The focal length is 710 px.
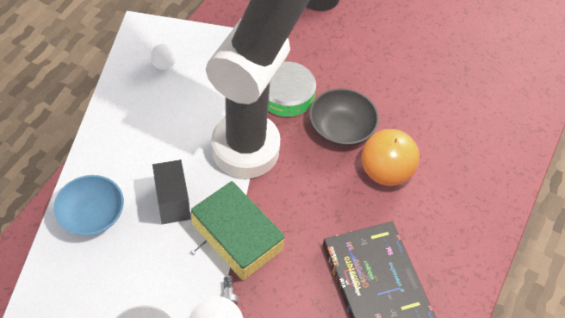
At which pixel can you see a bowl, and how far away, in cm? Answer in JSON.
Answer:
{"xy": [344, 117], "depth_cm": 106.4}

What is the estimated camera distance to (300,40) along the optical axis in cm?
115.0

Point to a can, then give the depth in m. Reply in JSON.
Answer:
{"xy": [291, 90], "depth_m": 1.046}

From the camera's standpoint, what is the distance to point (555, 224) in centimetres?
190.5

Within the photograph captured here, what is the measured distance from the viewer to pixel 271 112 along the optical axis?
3.470ft

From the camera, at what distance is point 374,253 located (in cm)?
92.4

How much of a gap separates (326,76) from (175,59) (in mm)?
236

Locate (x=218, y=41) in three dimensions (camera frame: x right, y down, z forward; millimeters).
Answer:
(-103, -188, 1137)

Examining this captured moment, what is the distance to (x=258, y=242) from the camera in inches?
35.37

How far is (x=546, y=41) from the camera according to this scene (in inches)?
46.48

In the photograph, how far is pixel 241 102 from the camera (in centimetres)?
86.2

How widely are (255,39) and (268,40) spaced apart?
1.5 cm

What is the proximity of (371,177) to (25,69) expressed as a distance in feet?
4.745

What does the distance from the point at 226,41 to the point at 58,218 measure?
32.2 cm

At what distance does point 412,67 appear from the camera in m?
1.132

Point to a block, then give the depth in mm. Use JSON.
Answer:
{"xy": [171, 191], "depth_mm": 916}

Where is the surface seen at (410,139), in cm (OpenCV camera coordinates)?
(17.4, -2.7, 97.3)
